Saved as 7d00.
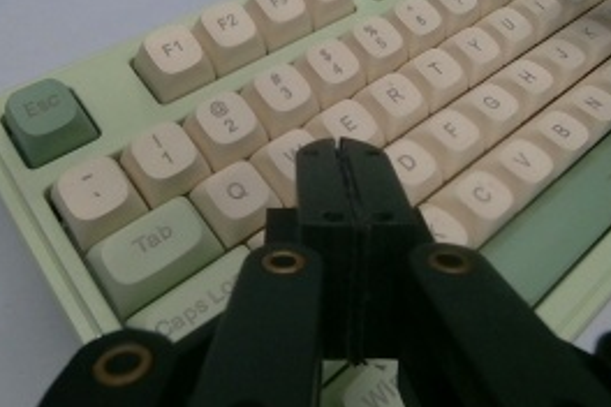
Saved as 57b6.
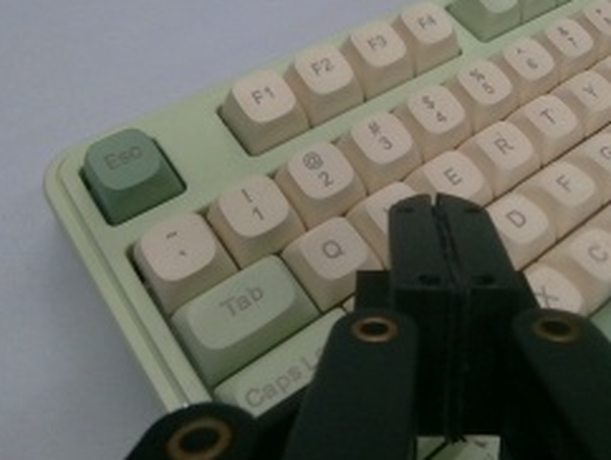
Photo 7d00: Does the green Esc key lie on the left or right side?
left
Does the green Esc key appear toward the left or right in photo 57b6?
left
